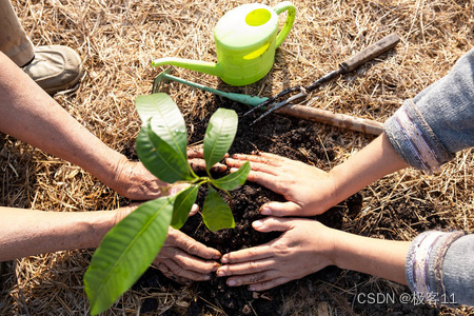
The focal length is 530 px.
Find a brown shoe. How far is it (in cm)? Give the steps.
Location: (55, 67)
Opposite edges: (22, 67), (82, 70)
Span in the image = √((82 - 22)² + (70 - 67)²) = 60 px
True span ≈ 16.0 cm
Depth = focal length × true span / span in the image = 530 × 16.0 / 60 = 141.3 cm
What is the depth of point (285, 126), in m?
1.306
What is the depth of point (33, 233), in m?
1.087
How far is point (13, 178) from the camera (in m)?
1.340
